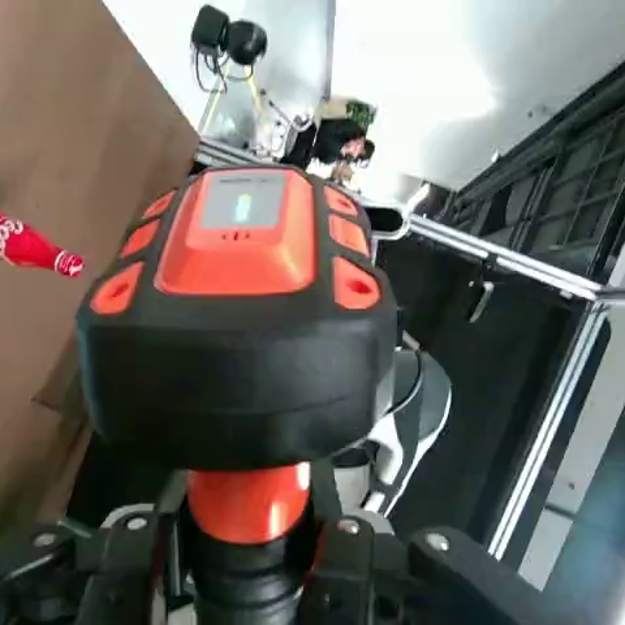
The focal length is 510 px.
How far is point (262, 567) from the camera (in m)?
0.12
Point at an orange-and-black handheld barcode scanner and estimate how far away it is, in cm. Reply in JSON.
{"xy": [237, 324], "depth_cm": 9.0}
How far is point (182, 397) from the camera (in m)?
0.09
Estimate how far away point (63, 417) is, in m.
1.19
